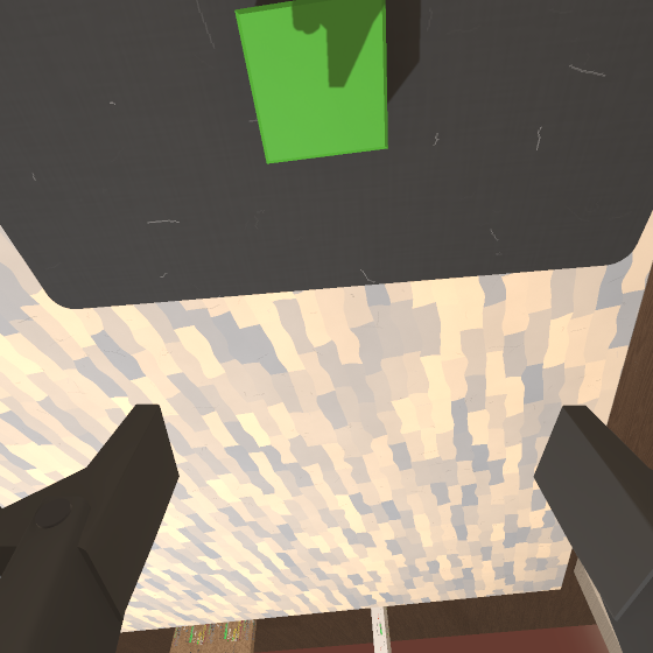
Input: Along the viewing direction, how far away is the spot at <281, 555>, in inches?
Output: 22.1 in
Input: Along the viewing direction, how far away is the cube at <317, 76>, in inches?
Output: 5.7 in
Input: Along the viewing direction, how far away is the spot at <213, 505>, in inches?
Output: 18.2 in
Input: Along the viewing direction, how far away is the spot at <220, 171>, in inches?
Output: 8.5 in
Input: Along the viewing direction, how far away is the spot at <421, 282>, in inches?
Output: 10.4 in
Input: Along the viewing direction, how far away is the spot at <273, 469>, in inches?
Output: 16.3 in
